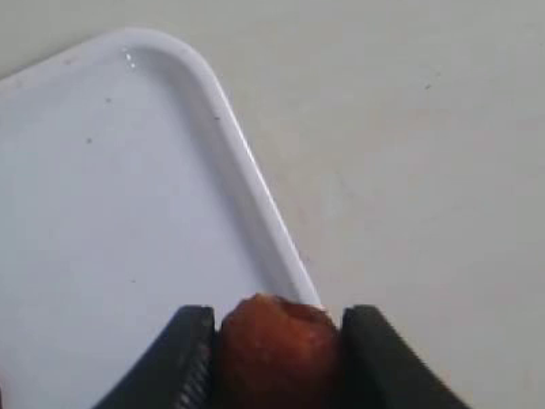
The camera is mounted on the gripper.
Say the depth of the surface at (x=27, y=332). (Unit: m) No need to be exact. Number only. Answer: 0.27
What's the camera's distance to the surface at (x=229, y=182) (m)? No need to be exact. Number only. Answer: 0.25
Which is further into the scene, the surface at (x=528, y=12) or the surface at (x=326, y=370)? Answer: surface at (x=528, y=12)
